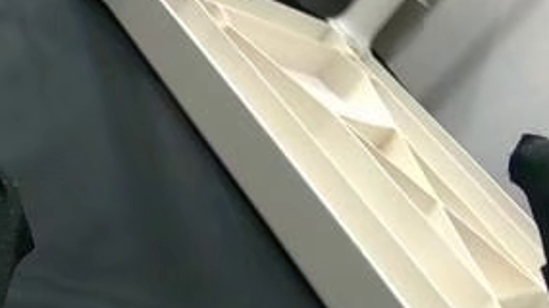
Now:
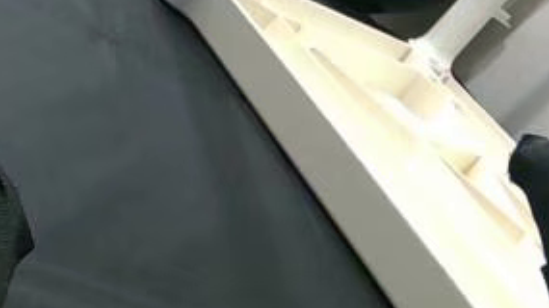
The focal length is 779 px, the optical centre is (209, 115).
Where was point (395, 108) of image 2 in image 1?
[313, 86]
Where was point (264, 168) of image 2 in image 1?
[177, 145]
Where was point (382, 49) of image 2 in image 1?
[300, 28]
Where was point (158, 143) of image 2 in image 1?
[65, 122]
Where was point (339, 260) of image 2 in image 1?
[251, 232]
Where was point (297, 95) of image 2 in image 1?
[209, 73]
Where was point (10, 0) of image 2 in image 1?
out of view
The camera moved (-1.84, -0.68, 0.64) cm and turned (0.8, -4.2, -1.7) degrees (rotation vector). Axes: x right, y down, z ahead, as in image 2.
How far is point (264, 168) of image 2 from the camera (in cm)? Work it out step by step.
Same point in image 1: (177, 145)
Lens distortion: small
Without the rotation = (177, 145) rotated by (-0.8, 4.2, 1.7) degrees = (233, 156)
Disparity in x = 233 - 264 = -31 px
Pixels from centre = 233 - 209 = 24 px
Depth = (focal length * move right - pixels from centre * move ahead) / disparity = (779 * (-1.84) - 24 * 0.64) / (-31) = (-1433.36 - 15.36) / (-31) = -1448.72 / (-31) = 46.7 cm
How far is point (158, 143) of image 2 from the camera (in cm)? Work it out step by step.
Same point in image 1: (65, 122)
Lens distortion: small
Without the rotation = (65, 122) rotated by (-0.8, 4.2, 1.7) degrees = (123, 129)
Disparity in x = 123 - 158 = -35 px
Pixels from centre = 123 - 209 = -86 px
Depth = (focal length * move right - pixels from centre * move ahead) / disparity = (779 * (-1.84) - (-86) * 0.64) / (-35) = (-1433.36 - (-55.04)) / (-35) = -1378.32 / (-35) = 39.4 cm
